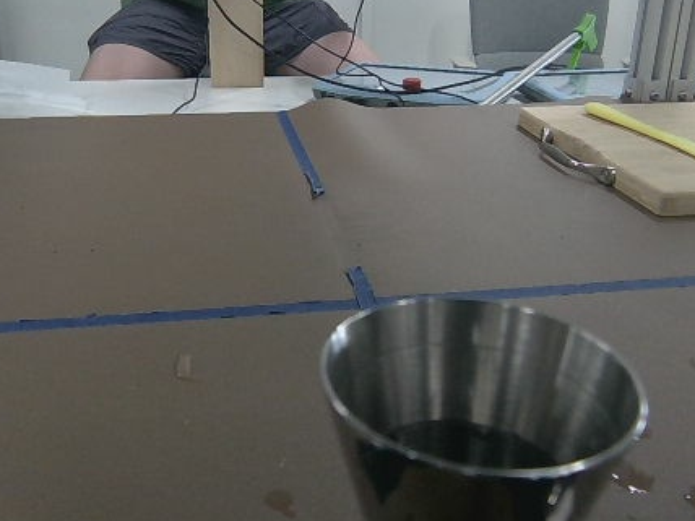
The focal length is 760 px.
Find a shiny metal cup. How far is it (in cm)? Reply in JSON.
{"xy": [483, 414], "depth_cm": 18.0}
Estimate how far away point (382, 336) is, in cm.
18.0
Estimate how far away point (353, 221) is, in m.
0.479
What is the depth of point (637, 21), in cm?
76.6
